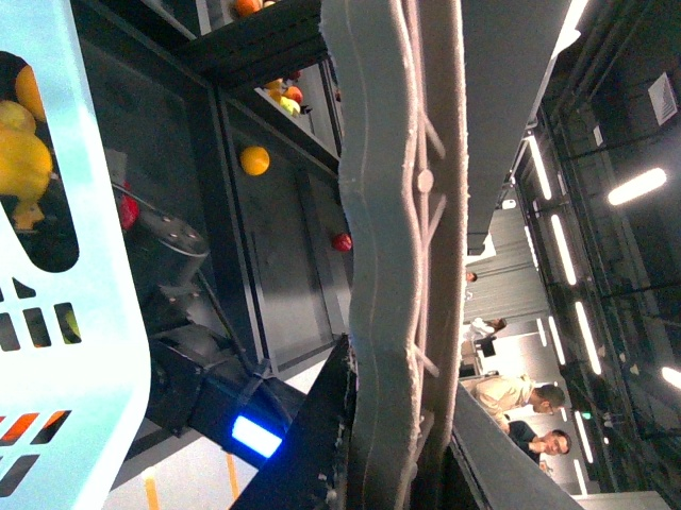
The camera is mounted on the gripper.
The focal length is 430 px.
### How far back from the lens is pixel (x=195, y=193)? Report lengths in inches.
About 36.2 in

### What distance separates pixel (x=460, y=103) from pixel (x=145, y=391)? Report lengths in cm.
About 24.3 cm

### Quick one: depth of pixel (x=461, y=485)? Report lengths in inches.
About 2.5 in

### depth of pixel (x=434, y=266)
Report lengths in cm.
About 6.8 cm

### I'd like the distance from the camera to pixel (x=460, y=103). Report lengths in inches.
About 2.6 in

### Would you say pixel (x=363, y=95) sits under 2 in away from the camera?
No

